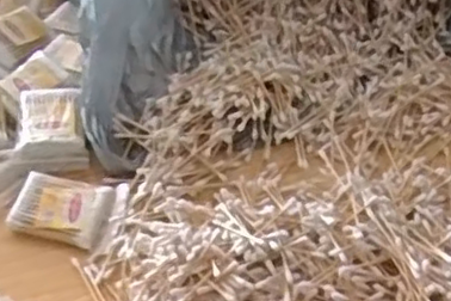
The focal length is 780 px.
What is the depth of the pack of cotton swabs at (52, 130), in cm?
67.6
